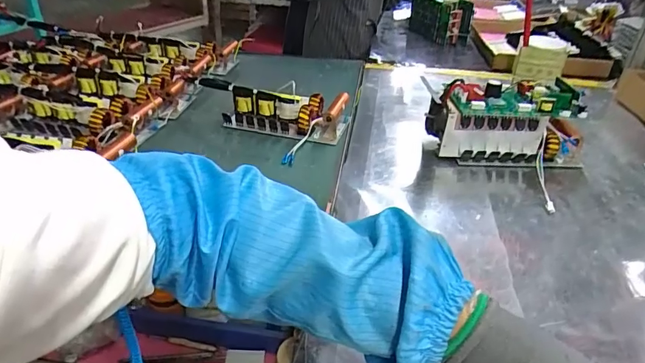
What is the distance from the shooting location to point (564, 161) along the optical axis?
789 mm

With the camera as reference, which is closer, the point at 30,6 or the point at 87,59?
the point at 87,59

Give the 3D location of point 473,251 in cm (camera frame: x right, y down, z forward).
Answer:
(19.4, 9.0, 57.0)

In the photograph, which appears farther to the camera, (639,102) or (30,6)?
(30,6)

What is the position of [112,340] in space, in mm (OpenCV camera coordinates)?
(-399, 302, 841)

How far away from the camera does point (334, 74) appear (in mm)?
1226

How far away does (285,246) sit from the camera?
31.0cm

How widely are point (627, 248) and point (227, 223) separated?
56.2 centimetres

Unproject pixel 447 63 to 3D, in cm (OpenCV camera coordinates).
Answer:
(37.1, -35.1, 131.6)

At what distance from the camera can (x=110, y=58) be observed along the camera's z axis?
3.347 feet

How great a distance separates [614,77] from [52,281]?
1425 millimetres

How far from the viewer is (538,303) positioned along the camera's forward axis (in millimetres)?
495

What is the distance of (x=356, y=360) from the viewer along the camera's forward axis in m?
0.42

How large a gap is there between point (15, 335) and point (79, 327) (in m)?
0.04

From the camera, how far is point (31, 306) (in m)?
0.23

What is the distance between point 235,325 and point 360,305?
624 mm

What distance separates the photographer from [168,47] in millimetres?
1144

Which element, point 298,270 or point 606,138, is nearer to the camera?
point 298,270

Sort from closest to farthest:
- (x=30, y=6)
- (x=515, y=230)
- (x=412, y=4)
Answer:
(x=515, y=230) → (x=30, y=6) → (x=412, y=4)

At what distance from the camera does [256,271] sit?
309 millimetres

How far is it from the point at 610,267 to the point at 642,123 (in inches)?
23.78

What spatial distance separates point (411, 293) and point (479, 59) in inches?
47.76

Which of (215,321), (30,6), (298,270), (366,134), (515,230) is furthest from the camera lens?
(30,6)
